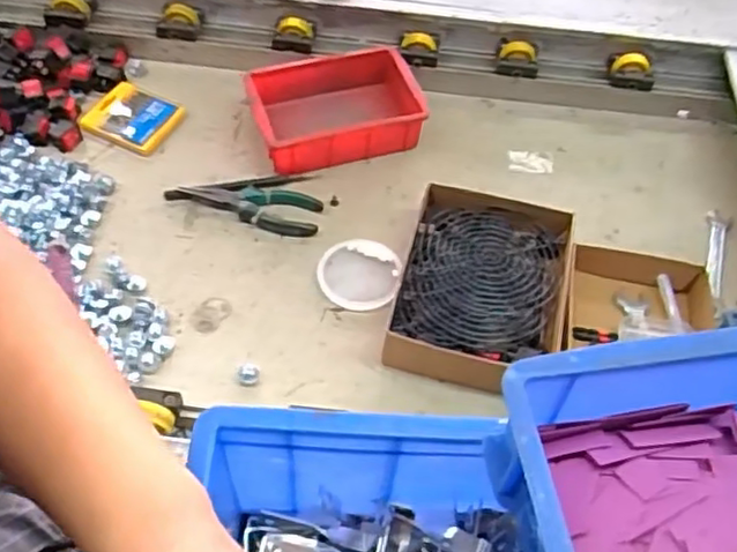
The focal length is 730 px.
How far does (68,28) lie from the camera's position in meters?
0.935

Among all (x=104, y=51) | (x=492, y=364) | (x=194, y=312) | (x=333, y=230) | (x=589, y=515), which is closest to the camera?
(x=589, y=515)

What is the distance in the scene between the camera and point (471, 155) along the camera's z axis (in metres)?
0.900

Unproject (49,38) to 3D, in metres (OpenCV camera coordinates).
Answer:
(-0.399, -0.296, 0.915)

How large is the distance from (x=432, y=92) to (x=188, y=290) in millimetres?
424

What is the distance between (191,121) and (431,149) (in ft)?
0.984

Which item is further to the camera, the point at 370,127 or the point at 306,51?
the point at 306,51

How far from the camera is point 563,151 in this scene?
0.919 metres

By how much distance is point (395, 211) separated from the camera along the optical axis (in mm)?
850

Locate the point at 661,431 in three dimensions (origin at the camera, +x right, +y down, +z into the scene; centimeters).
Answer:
(16.7, 8.9, 41.8)

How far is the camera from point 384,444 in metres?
0.445

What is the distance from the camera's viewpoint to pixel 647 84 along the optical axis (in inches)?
37.02

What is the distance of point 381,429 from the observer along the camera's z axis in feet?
1.449

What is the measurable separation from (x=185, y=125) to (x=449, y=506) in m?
0.590

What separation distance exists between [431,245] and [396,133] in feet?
0.570

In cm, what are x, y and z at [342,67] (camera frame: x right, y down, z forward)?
(-3.3, -26.1, 91.7)

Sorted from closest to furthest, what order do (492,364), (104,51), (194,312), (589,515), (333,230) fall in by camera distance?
(589,515), (492,364), (194,312), (333,230), (104,51)

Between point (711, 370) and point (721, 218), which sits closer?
point (711, 370)

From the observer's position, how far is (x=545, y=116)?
964 millimetres

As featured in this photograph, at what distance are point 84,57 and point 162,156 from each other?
0.612 ft

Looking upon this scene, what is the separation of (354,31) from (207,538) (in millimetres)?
809

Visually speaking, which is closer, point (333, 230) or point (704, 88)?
point (333, 230)

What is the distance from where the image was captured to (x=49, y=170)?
2.751 ft
